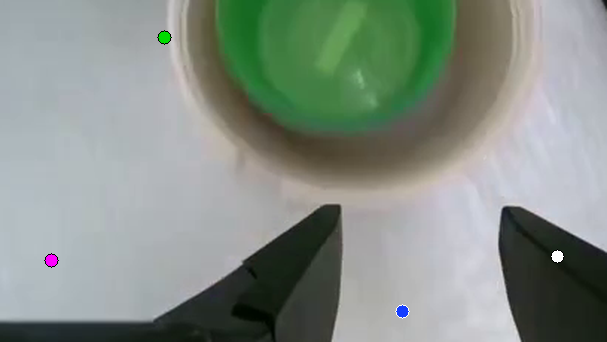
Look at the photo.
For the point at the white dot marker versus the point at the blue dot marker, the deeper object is the point at the blue dot marker.
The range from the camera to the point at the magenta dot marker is 35.2 centimetres.
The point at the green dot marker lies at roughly 35.6 centimetres from the camera.
